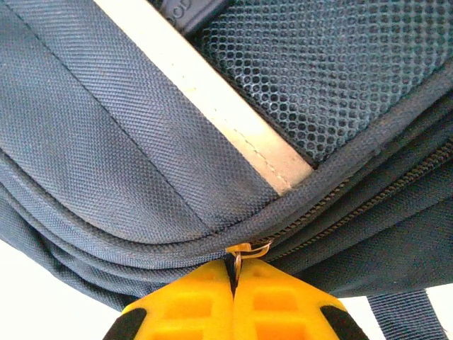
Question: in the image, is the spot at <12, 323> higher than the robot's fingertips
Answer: no

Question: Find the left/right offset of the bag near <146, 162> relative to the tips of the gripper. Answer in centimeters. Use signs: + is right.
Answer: -2.6

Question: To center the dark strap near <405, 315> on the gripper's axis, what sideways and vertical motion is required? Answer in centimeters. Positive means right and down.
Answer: (7.8, 3.9)

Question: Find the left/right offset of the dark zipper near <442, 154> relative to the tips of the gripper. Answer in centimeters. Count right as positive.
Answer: 6.2

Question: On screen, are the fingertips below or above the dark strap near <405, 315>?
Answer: above

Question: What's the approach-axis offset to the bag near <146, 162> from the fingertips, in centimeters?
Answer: 0.9

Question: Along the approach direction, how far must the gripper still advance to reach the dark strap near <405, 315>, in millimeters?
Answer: 13

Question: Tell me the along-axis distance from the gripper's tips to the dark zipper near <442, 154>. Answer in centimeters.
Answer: 0.5

